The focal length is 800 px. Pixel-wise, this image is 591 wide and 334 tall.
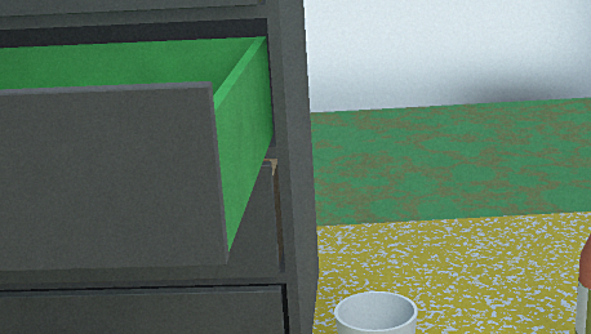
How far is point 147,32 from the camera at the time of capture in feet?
3.166

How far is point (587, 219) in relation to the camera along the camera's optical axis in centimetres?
115.4

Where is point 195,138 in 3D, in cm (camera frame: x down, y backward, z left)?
(-1.6, -45.2, 5.6)

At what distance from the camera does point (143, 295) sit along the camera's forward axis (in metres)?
0.751

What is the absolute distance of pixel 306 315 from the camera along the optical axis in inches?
32.71

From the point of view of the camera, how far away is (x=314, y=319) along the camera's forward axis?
0.928 m

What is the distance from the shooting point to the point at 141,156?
45.8cm

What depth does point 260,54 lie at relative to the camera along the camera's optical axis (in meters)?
0.675

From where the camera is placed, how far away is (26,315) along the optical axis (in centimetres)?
76.7

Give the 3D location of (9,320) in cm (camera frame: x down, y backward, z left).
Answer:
(14.7, -77.0, 27.3)

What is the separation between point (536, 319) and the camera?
35.22 inches
